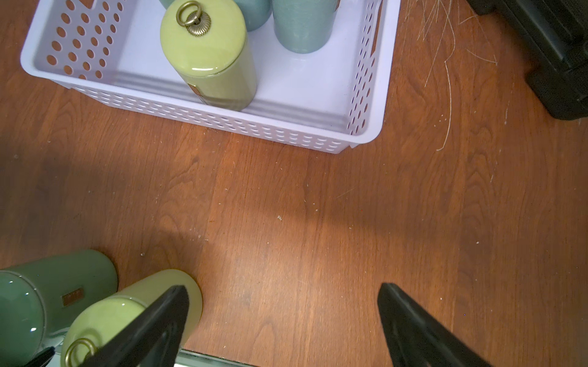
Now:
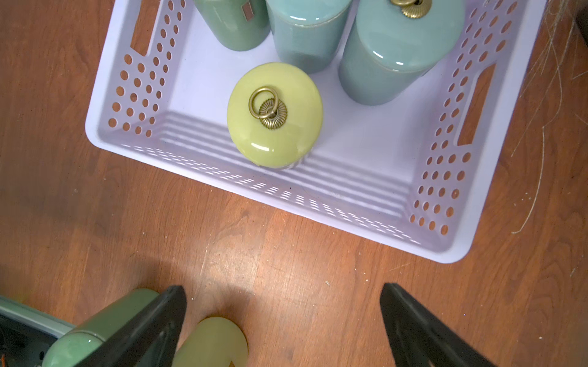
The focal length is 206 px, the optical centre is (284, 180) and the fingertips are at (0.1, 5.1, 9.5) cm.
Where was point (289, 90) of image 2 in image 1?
[212, 4]
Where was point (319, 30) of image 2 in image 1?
out of view
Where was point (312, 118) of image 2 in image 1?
[235, 27]
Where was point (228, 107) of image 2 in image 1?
[162, 29]
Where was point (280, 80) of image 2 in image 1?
out of view
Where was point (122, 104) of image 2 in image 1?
[63, 45]
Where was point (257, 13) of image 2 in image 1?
out of view
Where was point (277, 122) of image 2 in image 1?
[202, 29]
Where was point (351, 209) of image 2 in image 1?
[295, 136]
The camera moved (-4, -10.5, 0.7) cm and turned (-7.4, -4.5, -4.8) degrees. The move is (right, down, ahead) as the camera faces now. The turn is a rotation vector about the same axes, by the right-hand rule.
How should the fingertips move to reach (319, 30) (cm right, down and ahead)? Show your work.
Same point in image 1: out of view, so can't triangulate
Estimated depth ≈ 17.2 cm
Right of the camera ≈ 2.9 cm
Down from the camera ≈ -11.7 cm
Offset = (right, down, depth) − fingertips = (2.9, -11.7, 17.2) − (0.1, 5.1, 9.5) = (2.8, -16.8, 7.7) cm
Between the fingers? no
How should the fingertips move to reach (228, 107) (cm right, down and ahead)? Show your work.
Same point in image 1: (162, 29)
Lens distortion: small
With the camera's turn undone = (162, 29) rotated by (7.4, 4.5, 4.8) degrees = (185, -19)
Disparity in y = -19 − 107 = -126 px
Pixels from centre = -19 − 180 = -199 px
Depth = (focal length × move down − pixels from centre × move ahead) ÷ disparity = (206 × (-10.5) − (-199) × 0.7) ÷ (-126) = (-2163 − (-139.3)) ÷ (-126) = -2023.7 ÷ (-126) = 16.1 cm
Right of the camera ≈ -4.3 cm
Down from the camera ≈ -5.3 cm
Offset = (right, down, depth) − fingertips = (-4.3, -5.3, 16.1) − (0.1, 5.1, 9.5) = (-4.4, -10.4, 6.6) cm
Between the fingers? no
